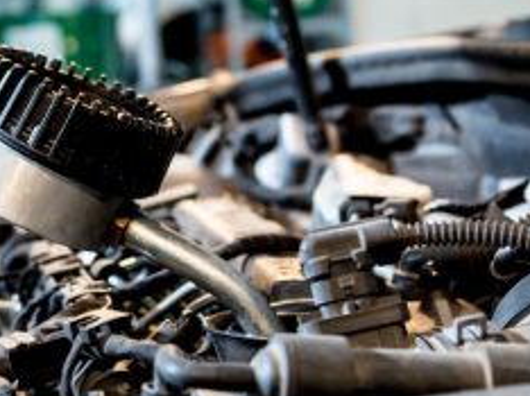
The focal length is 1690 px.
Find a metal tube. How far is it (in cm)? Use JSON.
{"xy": [202, 272], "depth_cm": 84.2}
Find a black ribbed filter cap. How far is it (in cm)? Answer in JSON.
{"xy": [71, 121], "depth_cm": 81.7}
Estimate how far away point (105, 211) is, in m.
0.842
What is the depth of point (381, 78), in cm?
126.8
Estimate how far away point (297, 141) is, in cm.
125.6
